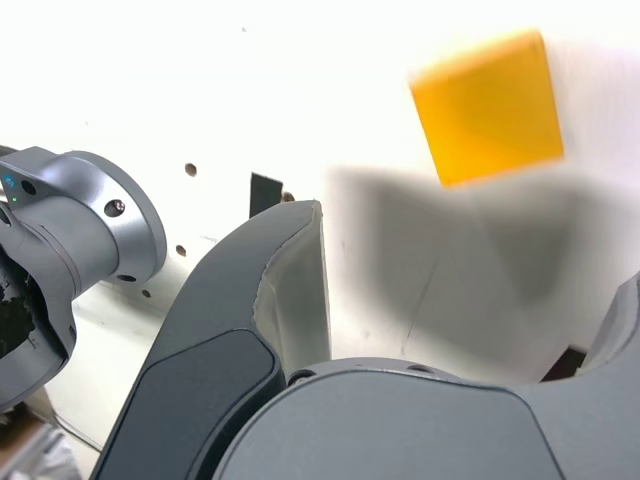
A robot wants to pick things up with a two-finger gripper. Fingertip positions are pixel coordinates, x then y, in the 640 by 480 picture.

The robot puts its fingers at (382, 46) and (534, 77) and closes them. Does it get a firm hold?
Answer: No

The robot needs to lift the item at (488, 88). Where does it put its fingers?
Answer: [[408, 128], [580, 68]]

